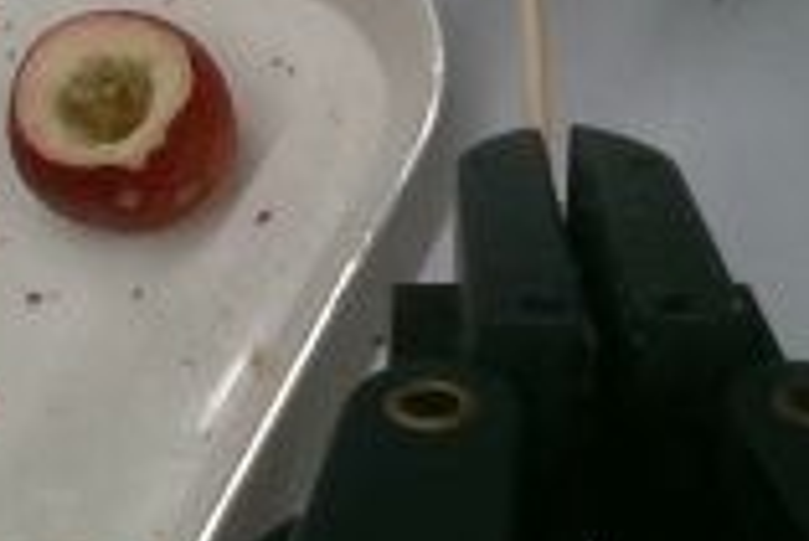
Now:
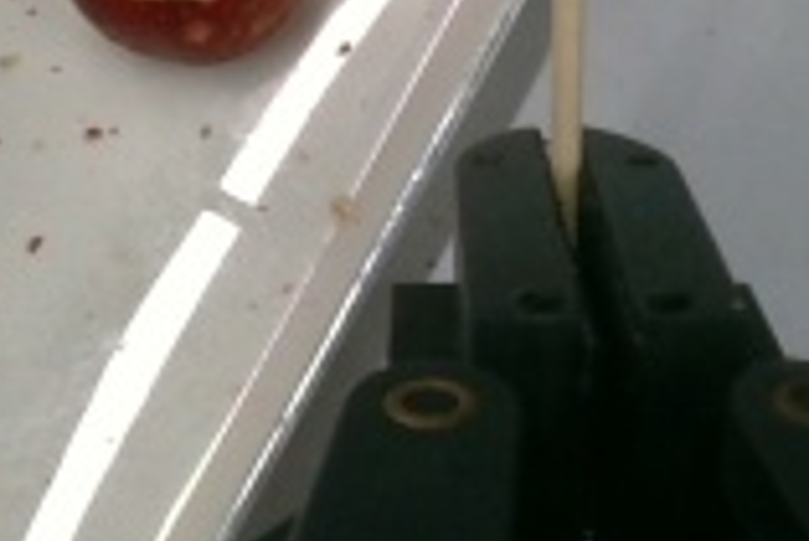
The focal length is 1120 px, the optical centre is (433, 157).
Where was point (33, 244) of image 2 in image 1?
out of view
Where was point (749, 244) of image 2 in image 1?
hidden
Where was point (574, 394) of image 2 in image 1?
on the gripper
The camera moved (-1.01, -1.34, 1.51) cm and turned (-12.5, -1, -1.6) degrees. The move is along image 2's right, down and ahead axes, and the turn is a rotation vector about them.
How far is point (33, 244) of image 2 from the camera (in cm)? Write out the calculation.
In image 1: out of view, so can't triangulate
Depth by eye ≈ 14.5 cm
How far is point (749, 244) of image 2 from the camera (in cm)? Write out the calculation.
In image 1: hidden, so can't triangulate
Depth by eye ≈ 14.5 cm
